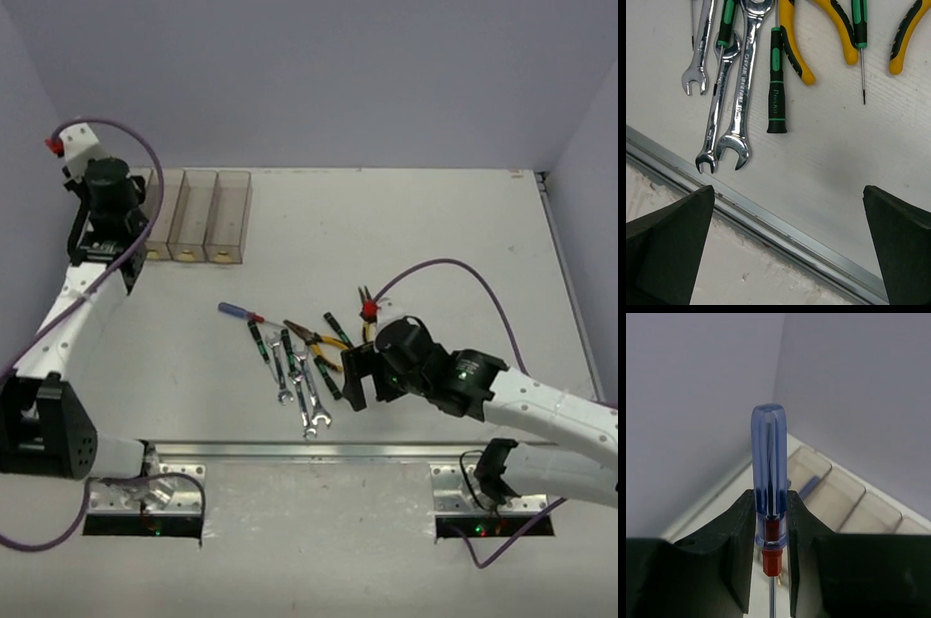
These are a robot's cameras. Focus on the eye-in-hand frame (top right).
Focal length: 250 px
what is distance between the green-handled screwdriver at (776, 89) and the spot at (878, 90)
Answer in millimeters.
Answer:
I'd say 92 millimeters.
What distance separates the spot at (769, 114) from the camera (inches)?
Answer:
Looks like 9.4 inches.
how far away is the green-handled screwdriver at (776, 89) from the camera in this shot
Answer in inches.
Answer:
Roughly 9.2 inches from the viewpoint.
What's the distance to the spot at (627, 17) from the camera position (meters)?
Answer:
Roughly 0.278 meters from the viewpoint.
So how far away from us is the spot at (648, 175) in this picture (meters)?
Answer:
It's about 0.299 meters away.
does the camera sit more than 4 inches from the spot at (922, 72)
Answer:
yes
